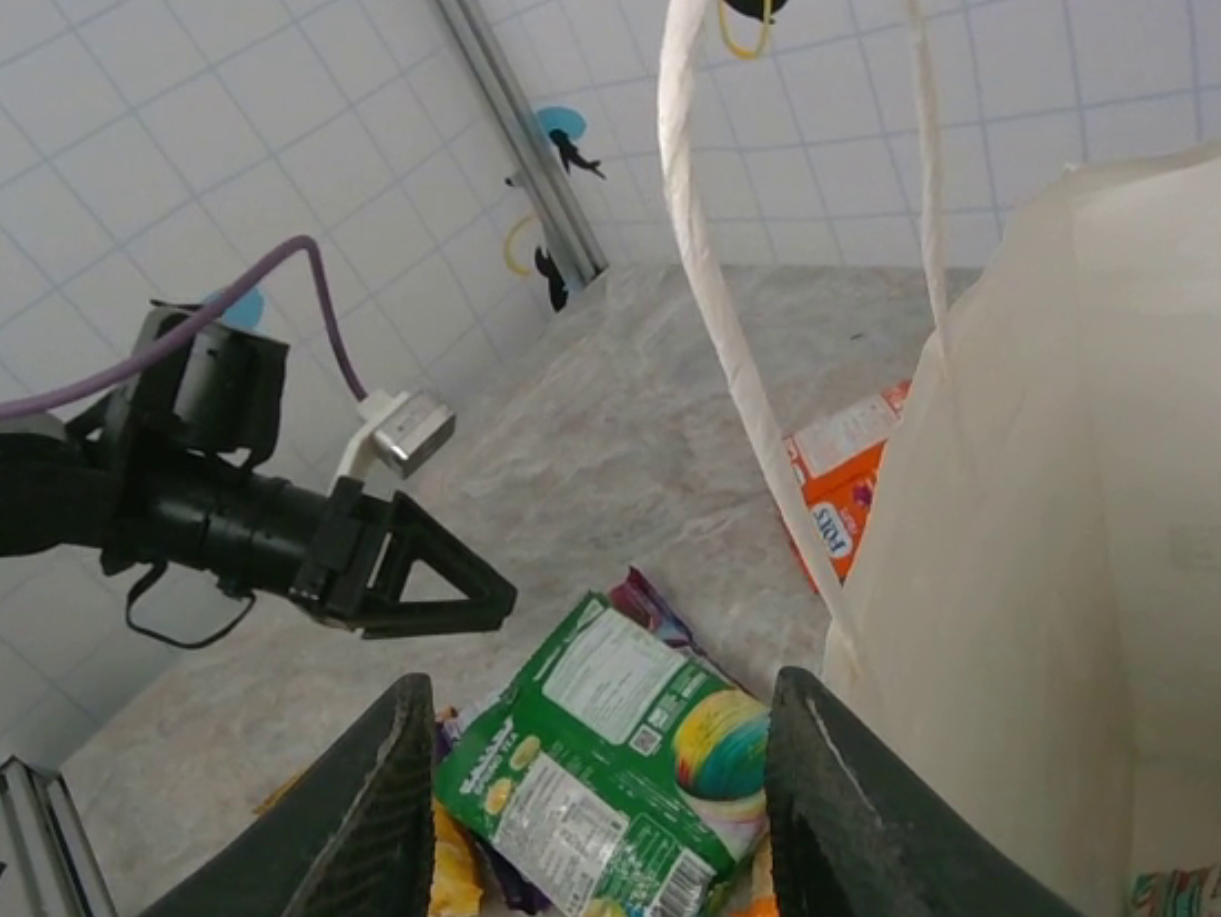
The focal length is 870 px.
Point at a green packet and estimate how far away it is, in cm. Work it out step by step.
Pixel: (609, 773)
Opposite edges: (540, 887), (706, 670)
Span in pixels = √((706 − 540)² + (887 − 670)²) = 273 px
True span ≈ 12.2 cm
Distance from the camera = focal length × true span / span in pixels = 870 × 12.2 / 273 = 38.9 cm
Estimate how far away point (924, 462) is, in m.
0.18
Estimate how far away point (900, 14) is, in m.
0.60
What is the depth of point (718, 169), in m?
0.81
